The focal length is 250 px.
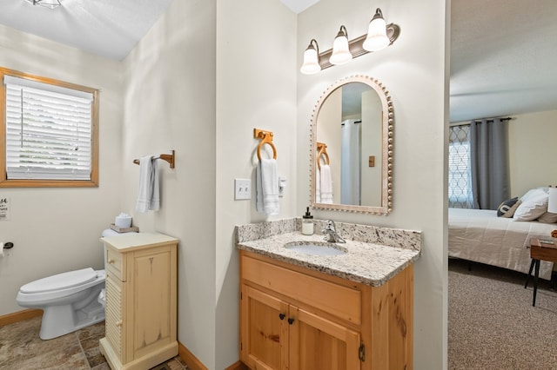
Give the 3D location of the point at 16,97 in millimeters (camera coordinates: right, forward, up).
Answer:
(-2225, 2115, 742)

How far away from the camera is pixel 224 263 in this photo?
57.1 inches

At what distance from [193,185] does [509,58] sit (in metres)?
3.39

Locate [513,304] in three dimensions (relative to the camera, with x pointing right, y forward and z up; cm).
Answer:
(233, 248, -119)

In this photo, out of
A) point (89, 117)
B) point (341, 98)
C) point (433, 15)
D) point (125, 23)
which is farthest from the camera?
point (89, 117)

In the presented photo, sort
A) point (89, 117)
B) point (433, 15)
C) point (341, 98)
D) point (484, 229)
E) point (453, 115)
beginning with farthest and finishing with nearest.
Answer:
point (453, 115) > point (484, 229) > point (89, 117) > point (341, 98) > point (433, 15)

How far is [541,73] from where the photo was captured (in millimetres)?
2918

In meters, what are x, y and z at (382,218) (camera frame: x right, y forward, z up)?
(0.60, 1.44, -0.19)

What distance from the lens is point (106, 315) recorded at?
1697 mm

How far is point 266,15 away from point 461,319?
2925 millimetres

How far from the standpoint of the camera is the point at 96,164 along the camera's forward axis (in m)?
2.50

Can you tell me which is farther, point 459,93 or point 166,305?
point 459,93

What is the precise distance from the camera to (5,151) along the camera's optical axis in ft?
6.79

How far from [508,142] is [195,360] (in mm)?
6156

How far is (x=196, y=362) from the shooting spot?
1.53 m

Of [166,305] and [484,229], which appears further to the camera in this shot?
[484,229]

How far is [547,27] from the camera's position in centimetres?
209

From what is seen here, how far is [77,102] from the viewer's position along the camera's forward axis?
7.91ft

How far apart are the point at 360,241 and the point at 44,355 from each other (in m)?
2.23

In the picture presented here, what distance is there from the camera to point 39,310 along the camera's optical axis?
219 cm

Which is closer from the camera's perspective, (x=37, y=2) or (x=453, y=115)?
(x=37, y=2)

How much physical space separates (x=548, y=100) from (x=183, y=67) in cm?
530

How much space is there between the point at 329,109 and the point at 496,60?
2315 mm
